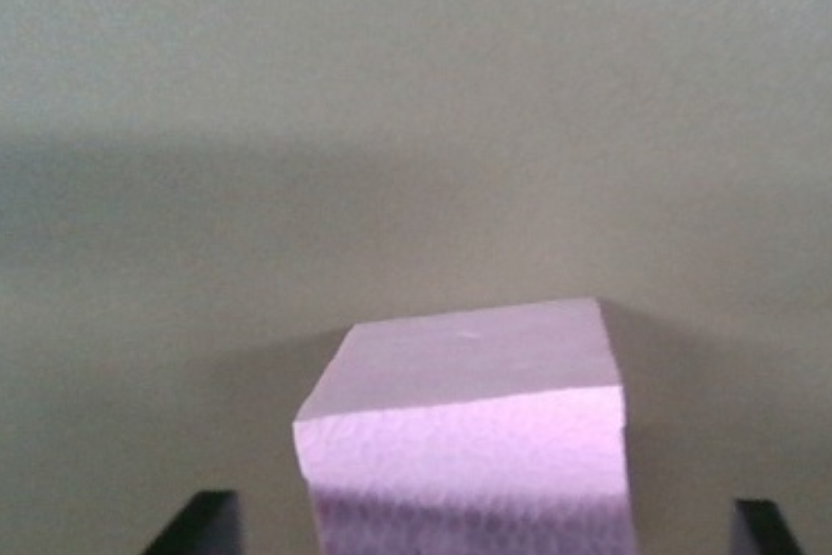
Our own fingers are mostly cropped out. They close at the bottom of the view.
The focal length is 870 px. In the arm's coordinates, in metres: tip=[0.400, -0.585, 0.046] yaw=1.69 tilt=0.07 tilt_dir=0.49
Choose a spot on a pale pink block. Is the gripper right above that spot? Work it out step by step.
Pale pink block: at (475, 511)
Going straight down, the gripper lands at: (487, 545)
Offset right in the image: about 0.000 m
Offset up in the image: about 0.019 m
Image right, in the arm's axes = (cos(yaw), sin(yaw)) = (cos(1.69), sin(1.69)) = (-0.119, 0.993)
Image up, in the arm's axes = (-sin(yaw), cos(yaw)) = (-0.993, -0.119)
Move = offset right * image right + offset up * image up = 0.000 * (-0.119, 0.993) + 0.019 * (-0.993, -0.119) = (-0.019, -0.002) m
Target = tip + move = (0.400, -0.585) + (-0.019, -0.002) = (0.381, -0.587) m
Length of the move = sqrt((-0.019)^2 + (-0.002)^2) = 0.019 m
Lined up (within 0.02 m)? 0.019 < 0.02, so yes
